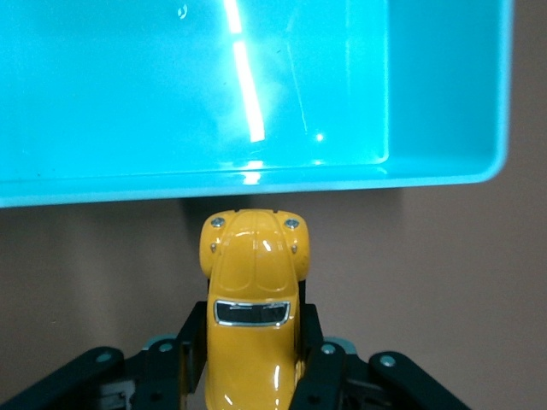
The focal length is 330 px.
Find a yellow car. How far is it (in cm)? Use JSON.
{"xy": [253, 249], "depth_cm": 13.7}
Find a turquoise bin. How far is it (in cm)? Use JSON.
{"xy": [145, 98], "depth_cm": 23.2}
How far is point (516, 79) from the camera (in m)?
0.269
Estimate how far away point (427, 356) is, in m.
0.286
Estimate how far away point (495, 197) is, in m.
0.278
